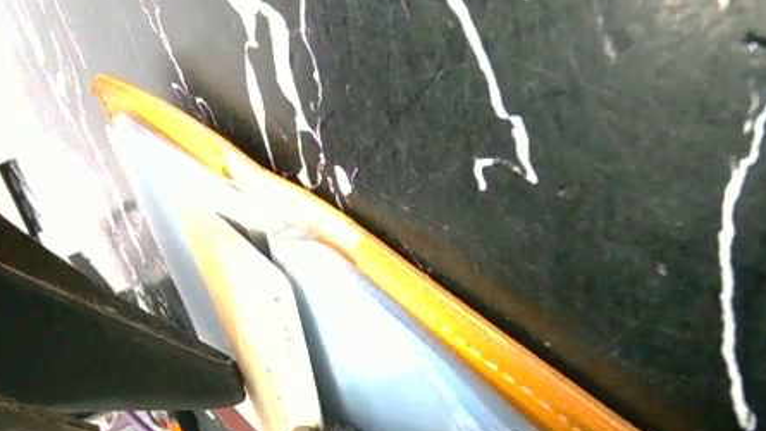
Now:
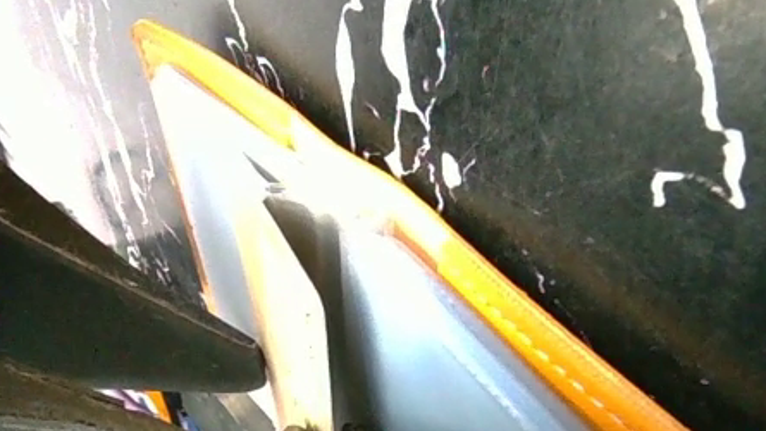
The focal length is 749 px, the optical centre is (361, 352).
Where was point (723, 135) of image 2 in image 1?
[510, 121]
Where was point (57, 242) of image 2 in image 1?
[39, 275]
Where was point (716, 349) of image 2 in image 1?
[548, 312]
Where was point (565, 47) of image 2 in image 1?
[395, 60]
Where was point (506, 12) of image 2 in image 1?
[351, 36]
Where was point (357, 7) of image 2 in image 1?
[254, 45]
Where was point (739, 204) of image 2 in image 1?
[533, 180]
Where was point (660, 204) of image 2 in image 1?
[483, 188]
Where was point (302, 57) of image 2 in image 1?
[226, 94]
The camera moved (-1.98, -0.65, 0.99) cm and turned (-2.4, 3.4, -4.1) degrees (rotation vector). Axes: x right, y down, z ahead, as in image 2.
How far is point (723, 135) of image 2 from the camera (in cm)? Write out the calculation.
Same point in image 1: (510, 121)
Lens distortion: small
Without the rotation = (510, 121) rotated by (2.4, -3.4, 4.1) degrees = (483, 99)
Parallax in x = 483 - 723 = -240 px
Pixels from centre = 483 - 361 = 122 px
Depth = (focal length · move right - pixels from centre · move ahead) / parallax = (749 · (-1.98) - 122 · 0.99) / (-240) = (-1483.02 - 120.78) / (-240) = -1603.8 / (-240) = 6.7 cm
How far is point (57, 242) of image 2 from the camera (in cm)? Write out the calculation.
Same point in image 1: (39, 275)
Lens distortion: small
Without the rotation = (39, 275) rotated by (2.4, -3.4, 4.1) degrees = (-9, 215)
Parallax in x = -9 - 57 = -66 px
Pixels from centre = -9 - 361 = -370 px
Depth = (focal length · move right - pixels from centre · move ahead) / parallax = (749 · (-1.98) - (-370) · 0.99) / (-66) = (-1483.02 - (-366.3)) / (-66) = -1116.72 / (-66) = 16.9 cm
